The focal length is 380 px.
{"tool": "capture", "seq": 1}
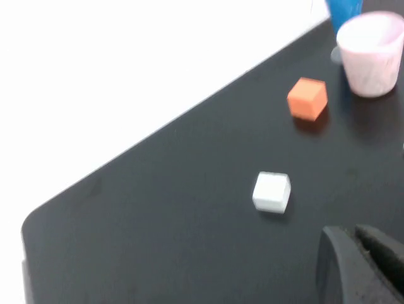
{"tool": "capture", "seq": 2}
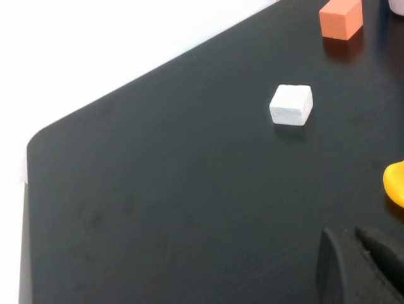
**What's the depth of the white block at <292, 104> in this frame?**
Roughly 39.4 centimeters.

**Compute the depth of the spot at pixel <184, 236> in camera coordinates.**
Roughly 35.5 centimeters from the viewpoint.

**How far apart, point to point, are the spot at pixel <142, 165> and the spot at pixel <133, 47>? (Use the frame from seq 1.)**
Somewhere around 17.1 centimeters.

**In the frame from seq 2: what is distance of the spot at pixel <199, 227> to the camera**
Roughly 35.7 centimeters from the viewpoint.

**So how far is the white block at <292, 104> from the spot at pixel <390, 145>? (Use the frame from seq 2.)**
~9.9 centimeters

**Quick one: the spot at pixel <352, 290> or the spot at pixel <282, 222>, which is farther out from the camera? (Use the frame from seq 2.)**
The spot at pixel <282, 222>, I'd say.

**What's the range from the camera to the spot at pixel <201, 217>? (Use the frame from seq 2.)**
Around 36.5 centimeters.

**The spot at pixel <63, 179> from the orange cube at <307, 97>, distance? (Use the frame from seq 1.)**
Somewhere around 37.9 centimeters.

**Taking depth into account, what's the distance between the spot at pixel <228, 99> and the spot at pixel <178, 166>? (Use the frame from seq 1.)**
Somewhere around 14.6 centimeters.

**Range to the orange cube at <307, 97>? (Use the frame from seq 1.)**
I'd estimate 51.0 centimeters.

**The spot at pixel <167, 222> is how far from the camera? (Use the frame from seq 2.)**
It's about 37.4 centimeters away.

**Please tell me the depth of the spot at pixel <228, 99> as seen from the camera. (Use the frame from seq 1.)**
It's roughly 62.1 centimeters from the lens.

